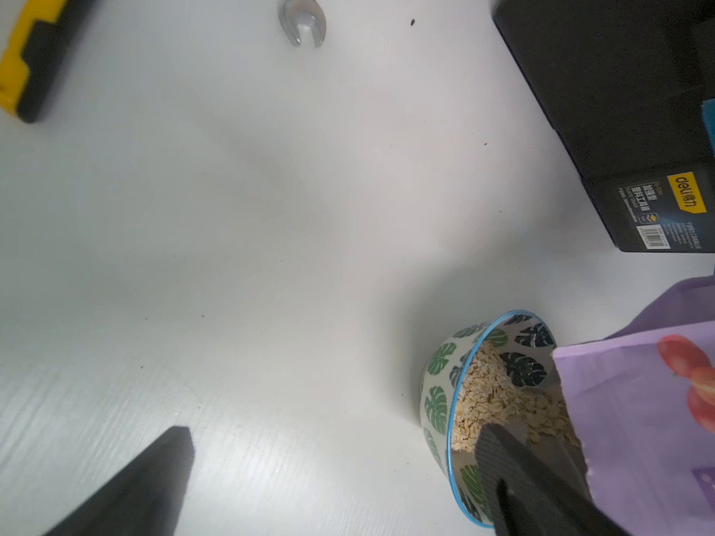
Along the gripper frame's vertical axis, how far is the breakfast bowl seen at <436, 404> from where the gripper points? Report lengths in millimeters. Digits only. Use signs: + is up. -60
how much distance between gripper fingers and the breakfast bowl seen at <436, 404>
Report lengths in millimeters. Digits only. 106
